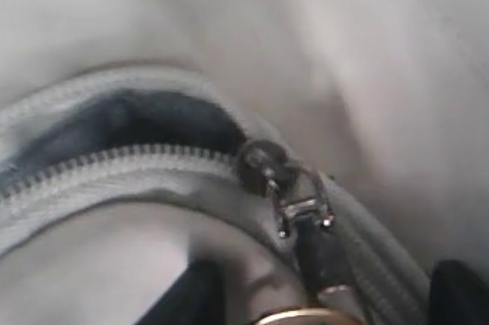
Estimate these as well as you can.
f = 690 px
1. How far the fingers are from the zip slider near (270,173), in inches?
1.1 inches
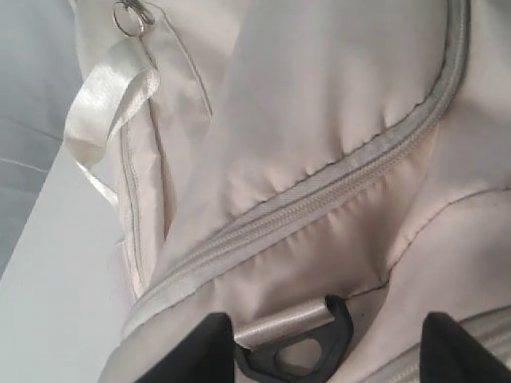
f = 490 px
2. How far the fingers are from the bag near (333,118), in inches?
3.8 inches
